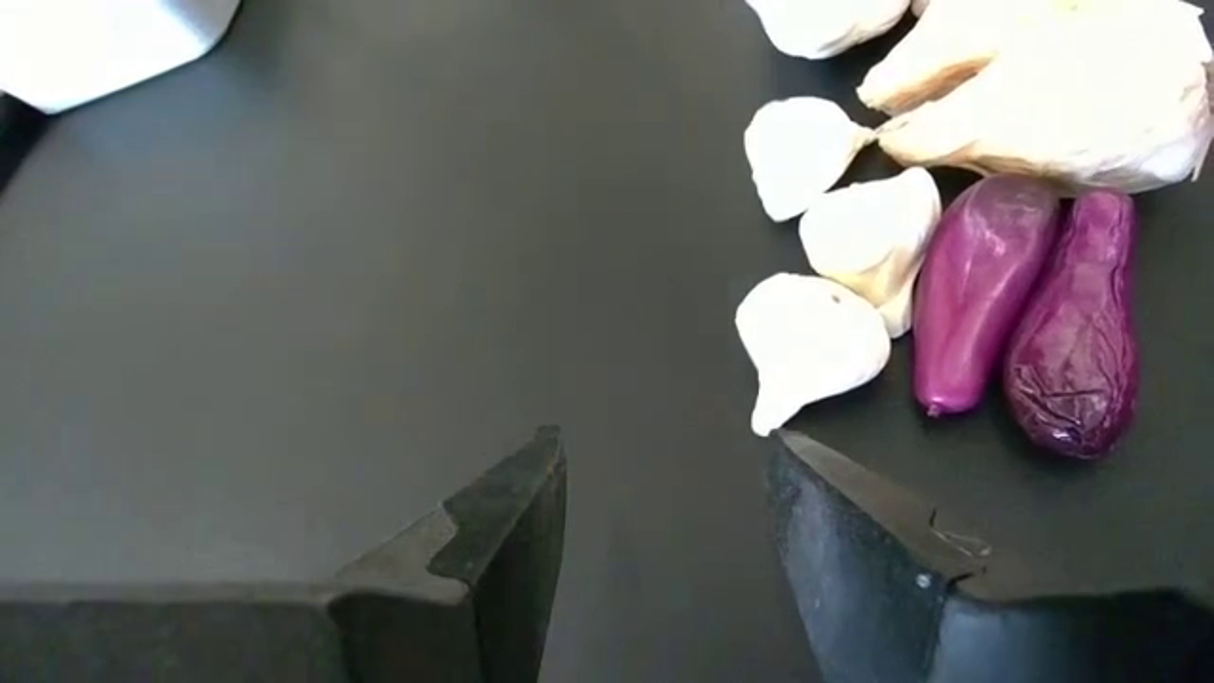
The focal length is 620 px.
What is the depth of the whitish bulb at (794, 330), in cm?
14.6
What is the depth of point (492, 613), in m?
0.07
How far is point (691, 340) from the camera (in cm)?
17.9
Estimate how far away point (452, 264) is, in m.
0.23
